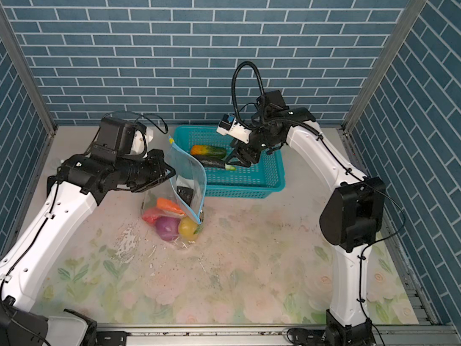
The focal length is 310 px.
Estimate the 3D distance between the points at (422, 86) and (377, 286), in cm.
57.5
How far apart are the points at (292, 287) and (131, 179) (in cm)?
55.7
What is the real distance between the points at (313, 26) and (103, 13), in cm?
63.6
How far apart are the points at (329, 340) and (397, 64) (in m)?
0.836
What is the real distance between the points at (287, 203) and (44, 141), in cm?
94.8
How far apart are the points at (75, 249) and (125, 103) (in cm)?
55.4
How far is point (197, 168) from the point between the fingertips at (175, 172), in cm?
7.0
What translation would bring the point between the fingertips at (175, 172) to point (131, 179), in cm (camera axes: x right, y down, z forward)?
-8.2, 0.7, -12.4
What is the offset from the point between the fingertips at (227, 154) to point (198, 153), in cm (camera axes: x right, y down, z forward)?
-8.0, -0.6, 18.1
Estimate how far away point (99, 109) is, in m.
1.210
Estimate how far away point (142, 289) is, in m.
0.844
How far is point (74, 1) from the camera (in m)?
0.890
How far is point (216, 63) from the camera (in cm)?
104.9
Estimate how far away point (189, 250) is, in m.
0.913
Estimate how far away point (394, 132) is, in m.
1.003
